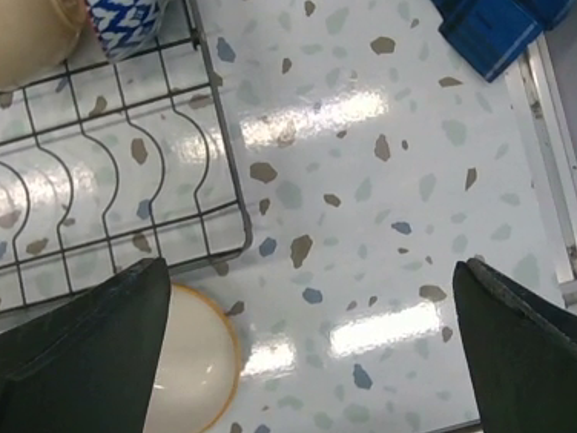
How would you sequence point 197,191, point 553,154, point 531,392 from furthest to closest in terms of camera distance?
point 553,154
point 197,191
point 531,392

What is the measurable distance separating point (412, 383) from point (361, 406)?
0.141 feet

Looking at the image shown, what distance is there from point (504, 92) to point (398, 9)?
4.14 inches

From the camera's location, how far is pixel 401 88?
46.3 centimetres

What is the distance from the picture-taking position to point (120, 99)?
47.3 centimetres

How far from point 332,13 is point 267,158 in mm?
125

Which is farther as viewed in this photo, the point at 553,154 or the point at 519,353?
the point at 553,154

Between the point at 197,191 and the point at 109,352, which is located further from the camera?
the point at 197,191

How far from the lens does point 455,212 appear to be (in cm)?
46.4

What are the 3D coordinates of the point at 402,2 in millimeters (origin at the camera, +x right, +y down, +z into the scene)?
(89, -167, 462)

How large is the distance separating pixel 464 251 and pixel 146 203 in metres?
0.25

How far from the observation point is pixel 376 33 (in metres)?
0.46

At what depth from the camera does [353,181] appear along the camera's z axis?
1.532 feet

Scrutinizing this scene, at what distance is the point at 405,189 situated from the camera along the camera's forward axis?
465 millimetres

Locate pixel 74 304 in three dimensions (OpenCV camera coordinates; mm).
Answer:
(-38, 16, 111)

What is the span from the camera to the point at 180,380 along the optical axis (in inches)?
18.62

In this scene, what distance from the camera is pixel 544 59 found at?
47.0 centimetres

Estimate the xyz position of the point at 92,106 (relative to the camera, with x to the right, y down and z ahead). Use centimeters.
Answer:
(-15.3, -8.6, 47.5)

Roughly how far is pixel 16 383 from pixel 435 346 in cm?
42.4

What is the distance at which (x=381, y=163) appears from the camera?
46.6 centimetres

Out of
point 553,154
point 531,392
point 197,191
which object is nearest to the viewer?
point 531,392

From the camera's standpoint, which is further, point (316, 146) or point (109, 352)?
point (316, 146)

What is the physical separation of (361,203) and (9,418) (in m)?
0.40
